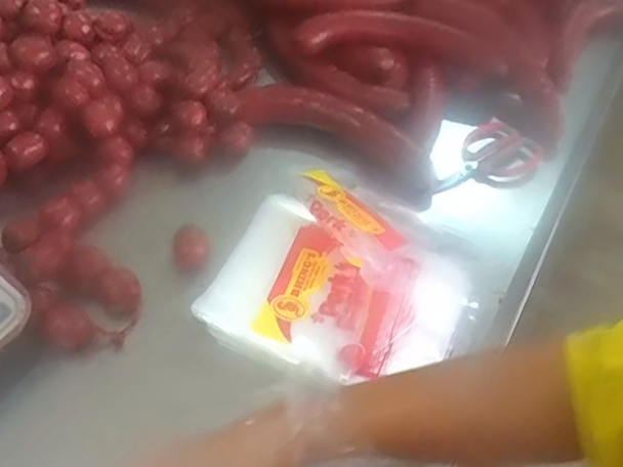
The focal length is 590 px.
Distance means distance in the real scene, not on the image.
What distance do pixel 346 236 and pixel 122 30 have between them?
328mm

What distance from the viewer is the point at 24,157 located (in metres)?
0.556

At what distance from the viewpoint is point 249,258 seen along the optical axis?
526 millimetres

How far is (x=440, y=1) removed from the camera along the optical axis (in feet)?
2.571

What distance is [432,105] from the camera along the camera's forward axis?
66.1cm

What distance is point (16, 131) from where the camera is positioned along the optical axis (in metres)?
0.552

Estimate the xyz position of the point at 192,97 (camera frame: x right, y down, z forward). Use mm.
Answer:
(-122, -139, 599)

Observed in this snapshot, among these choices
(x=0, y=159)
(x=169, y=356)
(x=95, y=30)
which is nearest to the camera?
(x=169, y=356)

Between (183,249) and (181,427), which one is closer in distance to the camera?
(181,427)

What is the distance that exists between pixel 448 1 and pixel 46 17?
0.486 m

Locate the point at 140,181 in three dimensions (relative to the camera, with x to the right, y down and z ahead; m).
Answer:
(-0.179, -0.054, 0.616)

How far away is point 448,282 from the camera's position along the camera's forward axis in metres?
0.541

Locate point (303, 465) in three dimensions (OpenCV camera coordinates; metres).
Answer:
(-0.004, 0.130, 0.329)

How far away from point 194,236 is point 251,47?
310mm

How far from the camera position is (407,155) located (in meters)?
0.613

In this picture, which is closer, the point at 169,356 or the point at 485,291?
the point at 169,356

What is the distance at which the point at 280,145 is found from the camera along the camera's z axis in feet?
2.175

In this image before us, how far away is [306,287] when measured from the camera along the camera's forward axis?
0.513m

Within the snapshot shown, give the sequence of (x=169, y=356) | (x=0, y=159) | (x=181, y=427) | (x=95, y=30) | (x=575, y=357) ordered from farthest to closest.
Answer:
(x=95, y=30) → (x=0, y=159) → (x=169, y=356) → (x=181, y=427) → (x=575, y=357)

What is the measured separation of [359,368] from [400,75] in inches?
14.36

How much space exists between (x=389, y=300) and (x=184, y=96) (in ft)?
0.972

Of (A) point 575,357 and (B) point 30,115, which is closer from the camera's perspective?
(A) point 575,357

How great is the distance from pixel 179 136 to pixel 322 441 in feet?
1.232
